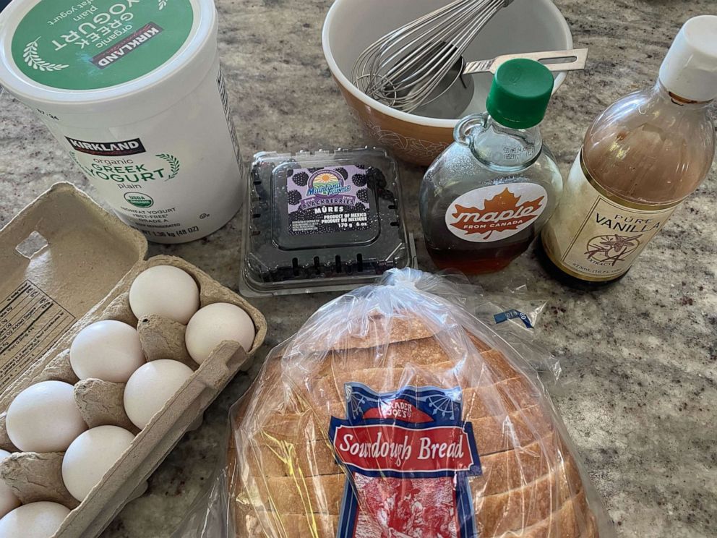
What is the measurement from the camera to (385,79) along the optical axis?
2.34ft

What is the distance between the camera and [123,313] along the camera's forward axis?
1.84 feet

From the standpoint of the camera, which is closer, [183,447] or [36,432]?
[36,432]

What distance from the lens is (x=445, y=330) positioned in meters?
0.52

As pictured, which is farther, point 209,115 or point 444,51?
point 444,51

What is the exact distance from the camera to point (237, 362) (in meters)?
0.53

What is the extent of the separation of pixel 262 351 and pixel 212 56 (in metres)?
0.30

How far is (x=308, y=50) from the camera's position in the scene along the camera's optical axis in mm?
850

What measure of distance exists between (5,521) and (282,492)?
8.9 inches

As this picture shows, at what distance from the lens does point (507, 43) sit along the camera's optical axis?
757mm

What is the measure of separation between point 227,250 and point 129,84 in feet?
0.85

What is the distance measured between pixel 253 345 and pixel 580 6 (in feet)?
2.37

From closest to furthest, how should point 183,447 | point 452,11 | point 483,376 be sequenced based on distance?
1. point 483,376
2. point 183,447
3. point 452,11

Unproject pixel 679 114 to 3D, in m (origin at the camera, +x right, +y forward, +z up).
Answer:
(0.26, 0.47, 0.13)

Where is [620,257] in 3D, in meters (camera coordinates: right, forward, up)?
(0.26, 0.57, 0.01)

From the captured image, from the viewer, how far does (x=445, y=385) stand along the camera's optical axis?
466 mm

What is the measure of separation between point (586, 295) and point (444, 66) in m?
0.32

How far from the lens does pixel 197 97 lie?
0.52 metres

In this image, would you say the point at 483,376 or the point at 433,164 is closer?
the point at 483,376

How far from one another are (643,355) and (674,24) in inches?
21.0

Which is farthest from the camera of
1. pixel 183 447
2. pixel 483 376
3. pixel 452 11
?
pixel 452 11

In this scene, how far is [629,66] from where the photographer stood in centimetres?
82

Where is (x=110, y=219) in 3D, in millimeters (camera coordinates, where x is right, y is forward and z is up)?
(-270, 625, 54)
